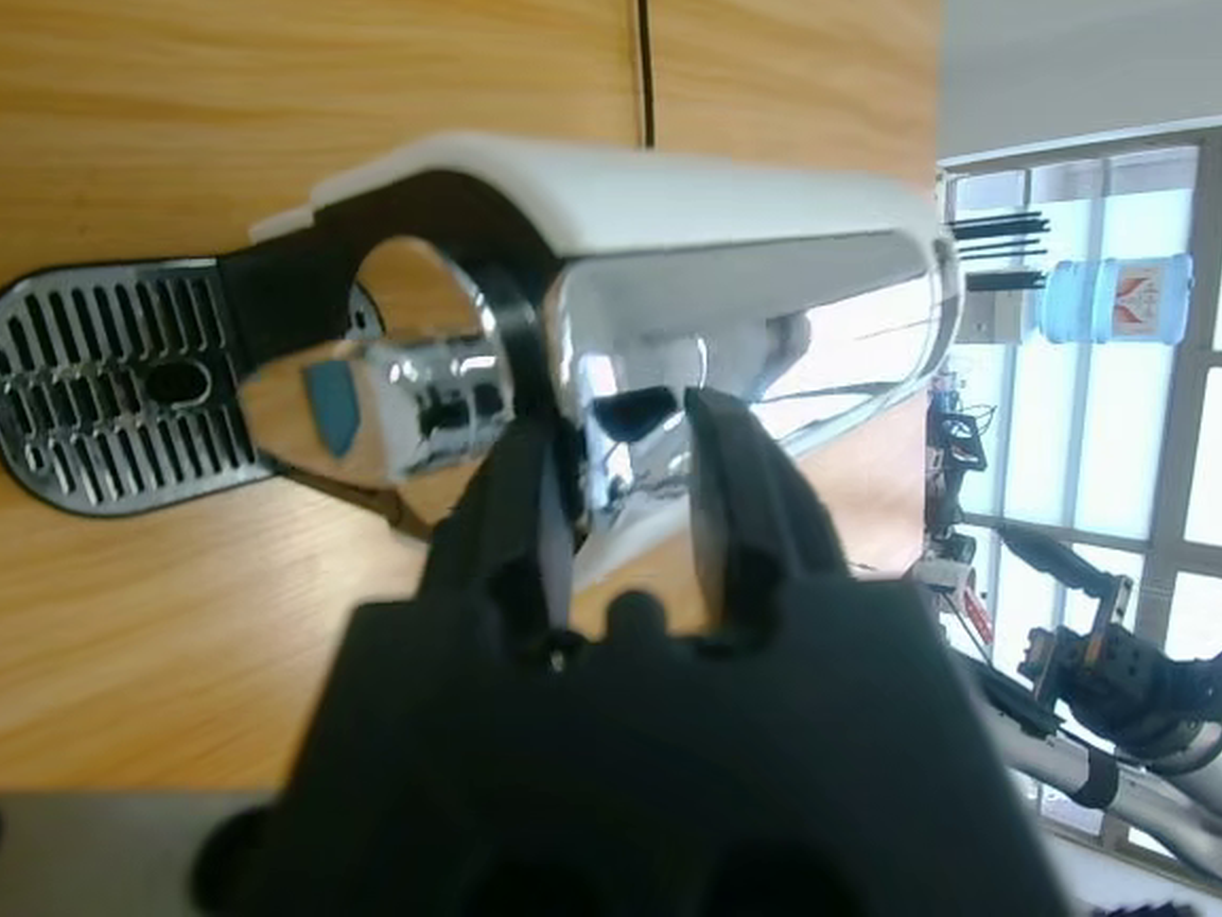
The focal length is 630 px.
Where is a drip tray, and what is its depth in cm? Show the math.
Location: (102, 366)
Edges: (78, 268), (148, 511)
Size in the image = √((148 − 78)² + (511 − 268)²) = 253 px
Actual size ≈ 8.2 cm
Distance = focal length × actual size / size in the image = 630 × 8.2 / 253 = 20.4 cm
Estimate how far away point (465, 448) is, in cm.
12.4
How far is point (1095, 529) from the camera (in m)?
2.168
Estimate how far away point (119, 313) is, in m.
0.208
